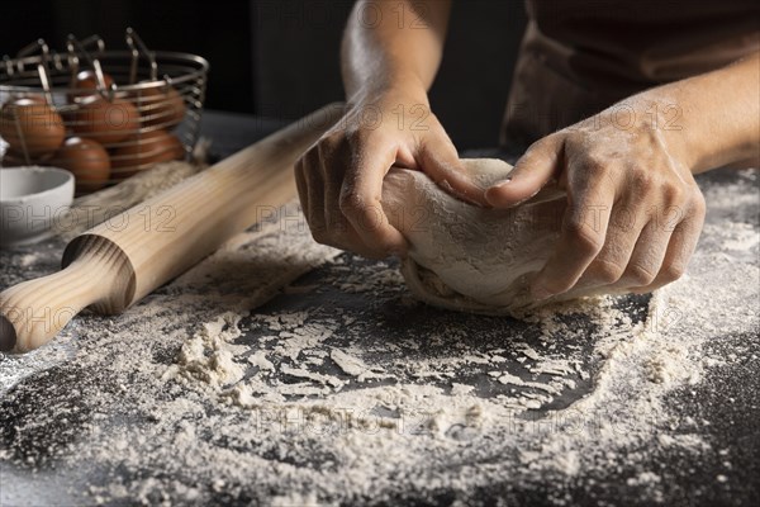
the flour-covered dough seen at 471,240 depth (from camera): 0.84 m
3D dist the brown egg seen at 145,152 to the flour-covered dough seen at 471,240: 0.38 m
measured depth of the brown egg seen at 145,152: 1.12 m
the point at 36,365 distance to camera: 0.81 m
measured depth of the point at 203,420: 0.76 m
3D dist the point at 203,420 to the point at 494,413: 0.17 m
